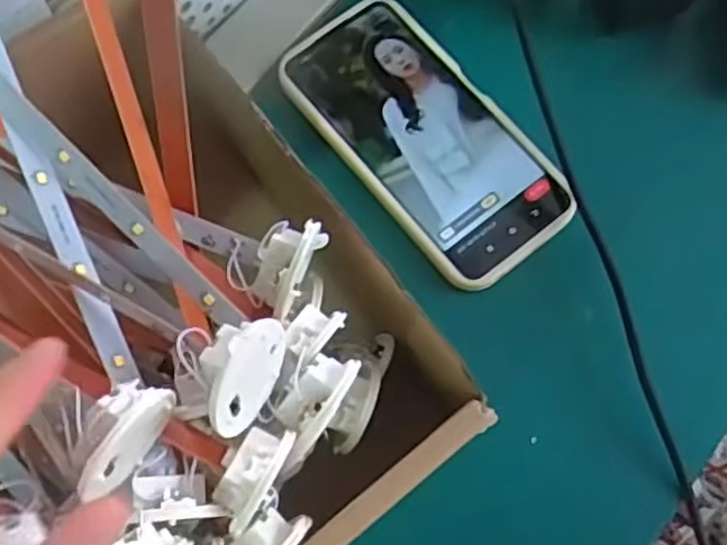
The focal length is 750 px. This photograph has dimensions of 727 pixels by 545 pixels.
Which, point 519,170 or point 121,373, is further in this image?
point 519,170

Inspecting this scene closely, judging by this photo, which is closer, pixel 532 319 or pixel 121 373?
pixel 121 373

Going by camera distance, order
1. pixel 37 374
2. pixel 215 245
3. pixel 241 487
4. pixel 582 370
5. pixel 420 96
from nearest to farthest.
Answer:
pixel 37 374, pixel 241 487, pixel 215 245, pixel 582 370, pixel 420 96

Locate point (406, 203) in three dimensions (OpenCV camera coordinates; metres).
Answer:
(0.022, -0.035, 0.383)

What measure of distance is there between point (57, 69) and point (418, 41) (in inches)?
7.23

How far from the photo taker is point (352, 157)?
0.391 metres

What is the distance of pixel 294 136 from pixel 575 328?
0.177 m

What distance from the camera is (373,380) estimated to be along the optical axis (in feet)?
0.996

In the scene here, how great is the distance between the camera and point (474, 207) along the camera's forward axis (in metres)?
0.380

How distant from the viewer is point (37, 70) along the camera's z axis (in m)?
0.317

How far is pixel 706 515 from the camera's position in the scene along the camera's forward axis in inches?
37.31

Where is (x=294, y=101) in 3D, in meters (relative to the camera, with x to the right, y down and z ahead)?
(-0.036, -0.090, 0.402)

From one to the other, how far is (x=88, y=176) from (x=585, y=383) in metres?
0.236

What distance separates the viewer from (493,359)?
36.7 centimetres

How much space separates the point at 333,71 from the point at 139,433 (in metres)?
0.245

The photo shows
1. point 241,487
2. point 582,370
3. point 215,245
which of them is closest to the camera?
point 241,487

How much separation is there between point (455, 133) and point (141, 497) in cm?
24.2

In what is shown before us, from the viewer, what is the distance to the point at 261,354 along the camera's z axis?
0.238 metres

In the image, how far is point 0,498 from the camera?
8.76 inches

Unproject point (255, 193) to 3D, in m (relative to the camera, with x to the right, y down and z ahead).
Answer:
(-0.056, -0.041, 0.398)

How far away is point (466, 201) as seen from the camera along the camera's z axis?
15.02 inches

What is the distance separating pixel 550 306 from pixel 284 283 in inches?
6.11
